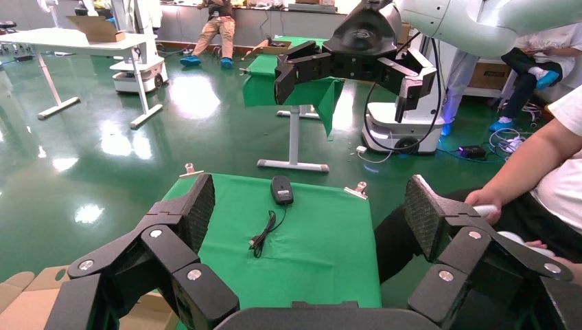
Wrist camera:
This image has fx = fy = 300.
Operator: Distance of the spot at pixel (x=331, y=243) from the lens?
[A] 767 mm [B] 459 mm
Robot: [A] 767 mm
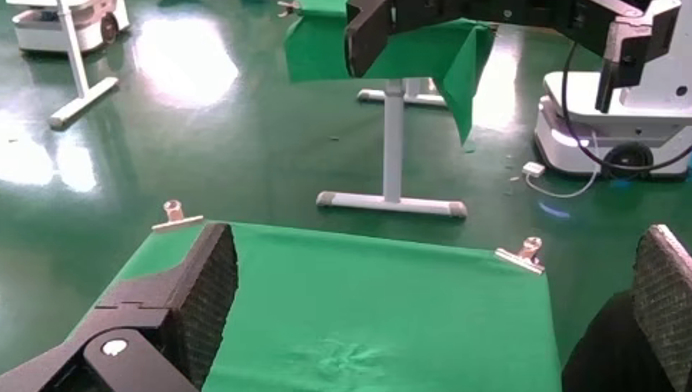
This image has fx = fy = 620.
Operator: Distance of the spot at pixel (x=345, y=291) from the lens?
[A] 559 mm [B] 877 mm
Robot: [B] 877 mm
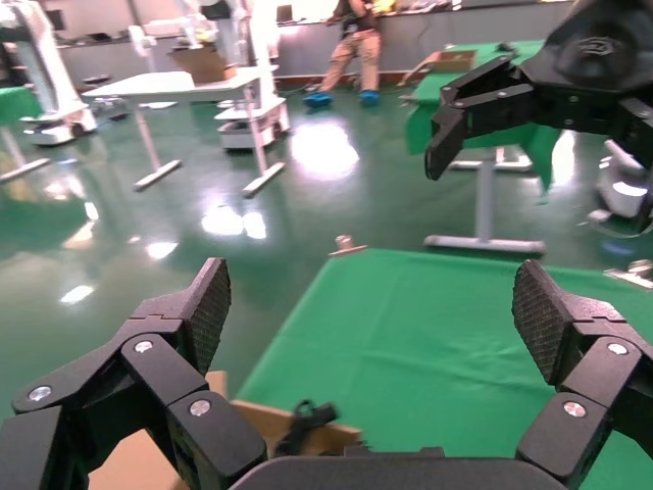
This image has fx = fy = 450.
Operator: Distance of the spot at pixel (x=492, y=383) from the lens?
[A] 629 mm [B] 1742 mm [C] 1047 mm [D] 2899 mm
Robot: [A] 629 mm
